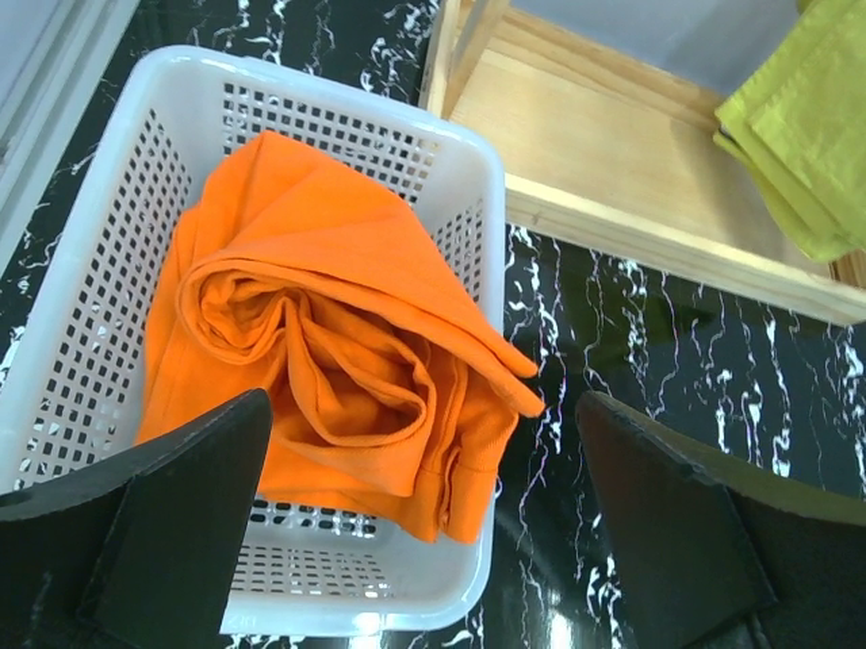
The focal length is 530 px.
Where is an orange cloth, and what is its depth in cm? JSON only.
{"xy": [398, 341], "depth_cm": 30.1}
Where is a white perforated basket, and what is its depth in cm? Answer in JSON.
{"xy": [320, 571], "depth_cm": 32.1}
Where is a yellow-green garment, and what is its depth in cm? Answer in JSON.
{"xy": [794, 121], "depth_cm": 51.5}
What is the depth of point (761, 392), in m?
0.560
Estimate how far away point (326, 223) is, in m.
0.337
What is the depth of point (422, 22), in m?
0.586
